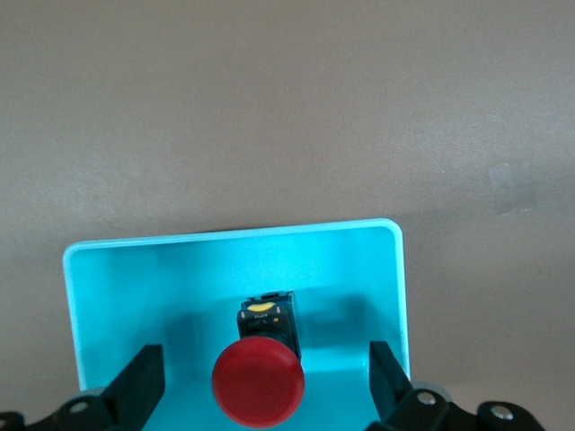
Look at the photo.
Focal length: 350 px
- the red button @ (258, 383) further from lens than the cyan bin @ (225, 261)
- nope
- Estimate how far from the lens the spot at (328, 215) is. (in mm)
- Somewhere near 211 mm.
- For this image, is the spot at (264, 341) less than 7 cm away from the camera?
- nope
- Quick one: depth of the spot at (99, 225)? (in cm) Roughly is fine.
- It's about 22 cm away.
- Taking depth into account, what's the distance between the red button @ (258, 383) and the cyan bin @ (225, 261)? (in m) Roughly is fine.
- 0.09 m
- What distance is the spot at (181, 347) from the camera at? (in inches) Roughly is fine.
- Depth: 9 in.
